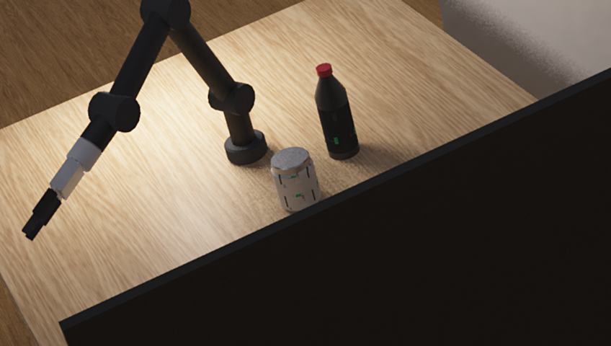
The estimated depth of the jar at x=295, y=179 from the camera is 9.2 feet.
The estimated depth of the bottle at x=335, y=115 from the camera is 9.5 feet.
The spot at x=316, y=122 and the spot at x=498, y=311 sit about 3.4 feet from each other.
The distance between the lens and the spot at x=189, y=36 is 9.2 feet.
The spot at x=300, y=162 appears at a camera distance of 9.2 feet.
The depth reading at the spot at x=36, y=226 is 8.7 feet.
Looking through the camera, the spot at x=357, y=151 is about 9.7 feet away.
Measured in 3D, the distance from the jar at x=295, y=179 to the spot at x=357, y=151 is 0.7 feet.
